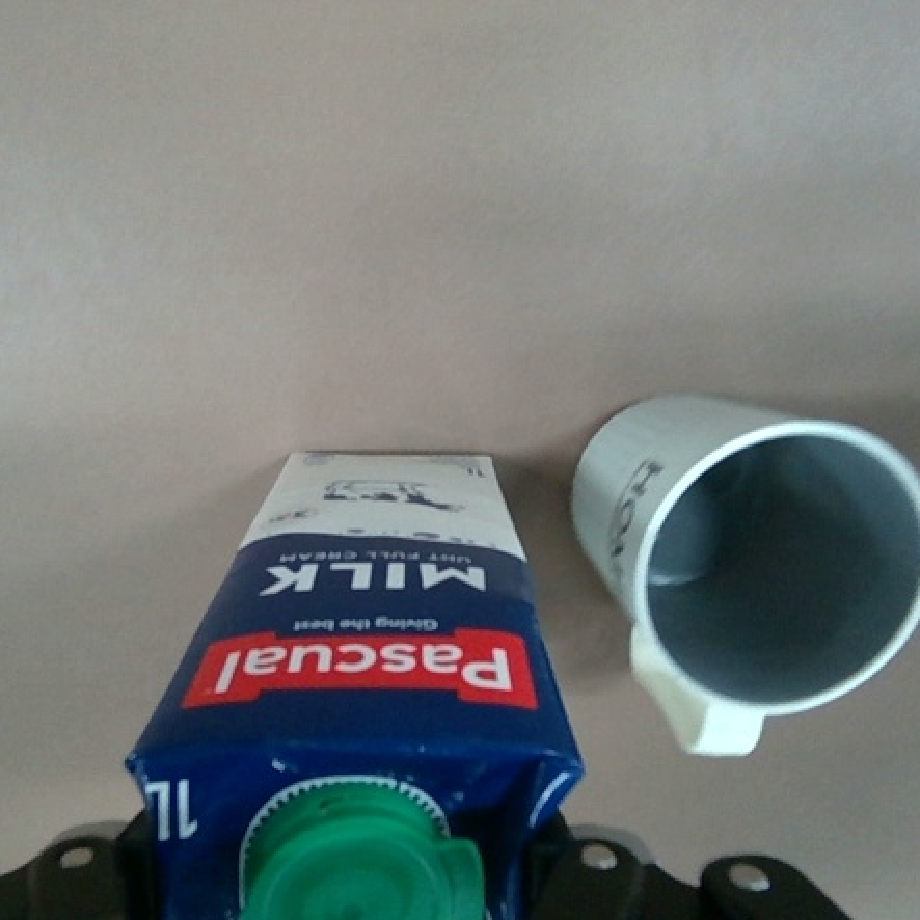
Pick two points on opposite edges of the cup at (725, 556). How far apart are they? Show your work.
True size: about 8.1 cm
Edges: (630, 615), (898, 452)
Size in pixels = sqrt((898 - 630)^2 + (615 - 452)^2) = 314 px
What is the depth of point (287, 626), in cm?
14.7
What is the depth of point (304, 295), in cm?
28.7
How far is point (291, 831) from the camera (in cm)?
10.8
